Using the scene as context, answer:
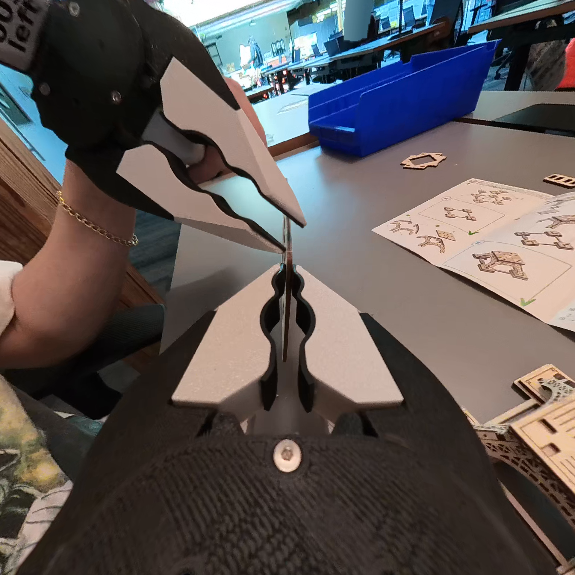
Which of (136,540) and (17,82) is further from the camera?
(17,82)

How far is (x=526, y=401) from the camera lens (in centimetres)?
13.9

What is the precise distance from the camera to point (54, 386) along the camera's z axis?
299mm

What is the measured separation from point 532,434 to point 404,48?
12.254 feet

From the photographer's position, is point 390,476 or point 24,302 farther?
point 24,302

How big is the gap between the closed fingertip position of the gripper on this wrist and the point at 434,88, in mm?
508

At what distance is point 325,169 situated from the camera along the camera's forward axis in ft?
1.570

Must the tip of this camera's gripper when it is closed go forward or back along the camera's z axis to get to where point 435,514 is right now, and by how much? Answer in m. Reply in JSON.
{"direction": "back", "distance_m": 0.111}

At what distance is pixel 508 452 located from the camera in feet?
0.356

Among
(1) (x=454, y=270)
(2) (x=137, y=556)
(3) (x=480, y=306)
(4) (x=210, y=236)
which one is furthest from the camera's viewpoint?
(4) (x=210, y=236)

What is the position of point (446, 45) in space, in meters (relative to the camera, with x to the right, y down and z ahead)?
(1.759, -2.664, 2.661)

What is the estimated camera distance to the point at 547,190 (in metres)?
0.264

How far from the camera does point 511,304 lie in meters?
0.182

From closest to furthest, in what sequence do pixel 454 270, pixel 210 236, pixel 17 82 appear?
pixel 454 270, pixel 210 236, pixel 17 82

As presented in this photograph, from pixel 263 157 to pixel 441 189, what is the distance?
29.7cm

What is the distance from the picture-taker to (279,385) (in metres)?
0.183

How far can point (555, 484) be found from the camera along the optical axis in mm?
94

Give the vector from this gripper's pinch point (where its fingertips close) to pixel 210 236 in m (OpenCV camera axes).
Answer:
(-0.125, -0.069, 0.240)

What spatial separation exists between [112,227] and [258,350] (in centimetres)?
24.9

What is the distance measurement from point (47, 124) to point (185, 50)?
86 mm

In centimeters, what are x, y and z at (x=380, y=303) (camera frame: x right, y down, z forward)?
(8.2, 1.4, 21.3)

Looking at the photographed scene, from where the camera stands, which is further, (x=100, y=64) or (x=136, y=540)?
(x=100, y=64)

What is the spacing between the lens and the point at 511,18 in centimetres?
132.2

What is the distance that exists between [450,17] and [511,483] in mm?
4240

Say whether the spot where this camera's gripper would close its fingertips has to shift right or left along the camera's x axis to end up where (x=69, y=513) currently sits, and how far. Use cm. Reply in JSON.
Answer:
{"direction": "left", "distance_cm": 4.1}

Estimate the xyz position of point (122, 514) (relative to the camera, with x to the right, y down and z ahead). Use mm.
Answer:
(-29, 39, 42)

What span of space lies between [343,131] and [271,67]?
6229mm
